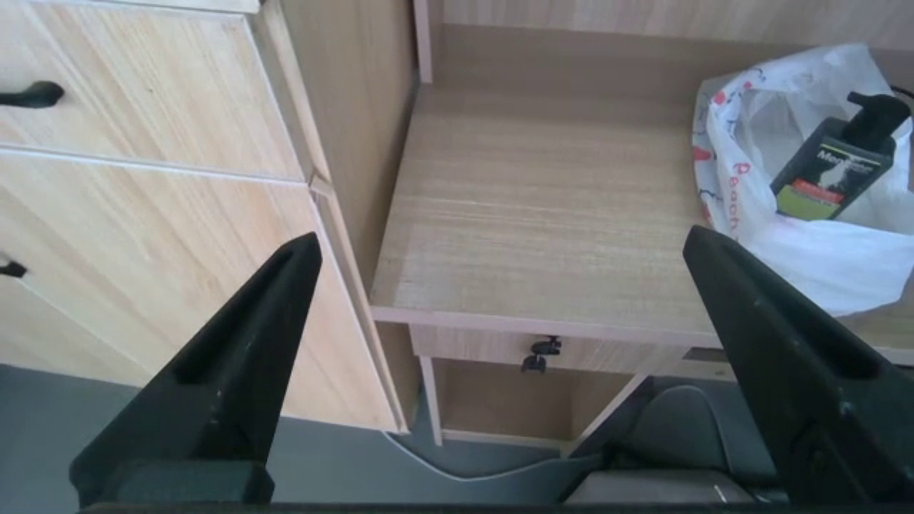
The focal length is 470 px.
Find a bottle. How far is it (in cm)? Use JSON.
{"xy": [846, 154], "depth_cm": 42.4}
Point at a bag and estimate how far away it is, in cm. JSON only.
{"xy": [843, 257], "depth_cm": 38.0}
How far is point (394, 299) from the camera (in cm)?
43.2
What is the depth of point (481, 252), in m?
0.46
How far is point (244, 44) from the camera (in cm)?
26.5
